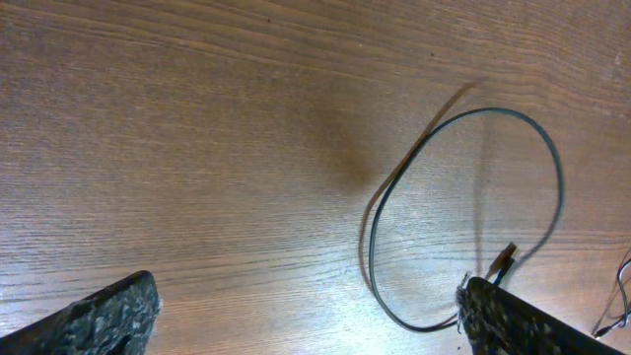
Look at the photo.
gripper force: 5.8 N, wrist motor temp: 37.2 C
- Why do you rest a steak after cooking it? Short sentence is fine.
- Resting helps the meat hold on to its juices when you cut it.
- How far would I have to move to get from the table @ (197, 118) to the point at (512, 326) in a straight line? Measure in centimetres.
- Just about 18.9cm.
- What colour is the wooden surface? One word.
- Brown
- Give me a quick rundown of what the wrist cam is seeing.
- The camera looks down at a wood-grain surface that is mostly bare on the left. A thin dark cable curves in a loop on the right, with part of another cable at the right edge. Dark, textured gripper fingers show at the bottom of the frame.
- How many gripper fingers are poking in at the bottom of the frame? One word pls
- Two
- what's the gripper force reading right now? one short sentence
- The gripper force is 5.8 N.
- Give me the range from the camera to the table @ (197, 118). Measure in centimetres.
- About 20.0cm.
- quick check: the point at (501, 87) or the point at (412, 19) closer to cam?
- The point at (412, 19) is in front.
